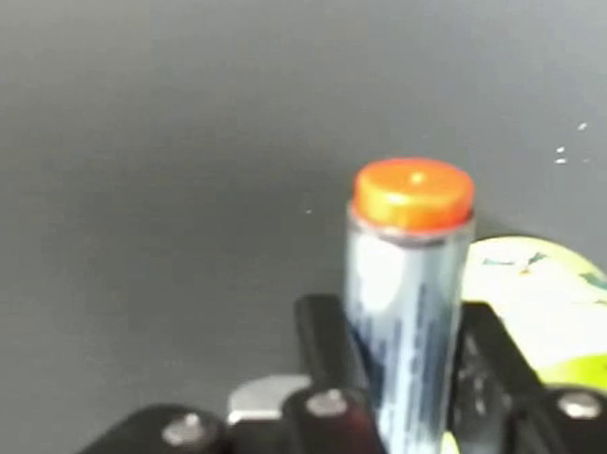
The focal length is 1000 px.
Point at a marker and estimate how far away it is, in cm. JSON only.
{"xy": [412, 207], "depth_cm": 14.9}
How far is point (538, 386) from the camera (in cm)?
13.6
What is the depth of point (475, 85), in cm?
32.6
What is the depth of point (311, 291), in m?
0.348
